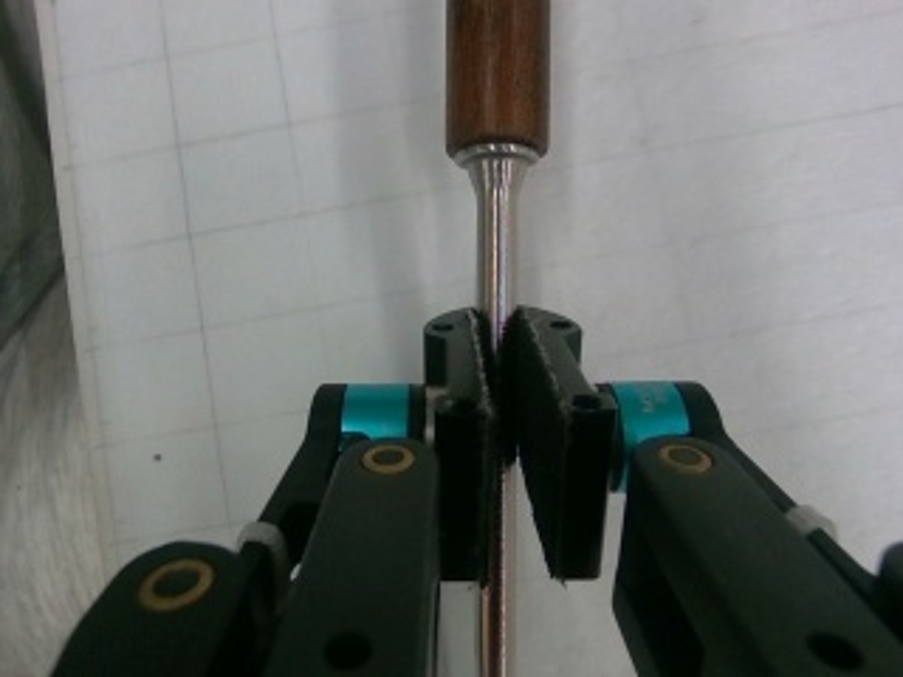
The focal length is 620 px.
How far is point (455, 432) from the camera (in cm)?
7.5
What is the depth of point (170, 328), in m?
0.125
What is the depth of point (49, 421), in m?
0.186
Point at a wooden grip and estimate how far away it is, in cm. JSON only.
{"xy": [498, 29], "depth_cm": 8.9}
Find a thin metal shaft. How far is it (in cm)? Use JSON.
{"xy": [495, 162], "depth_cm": 9.4}
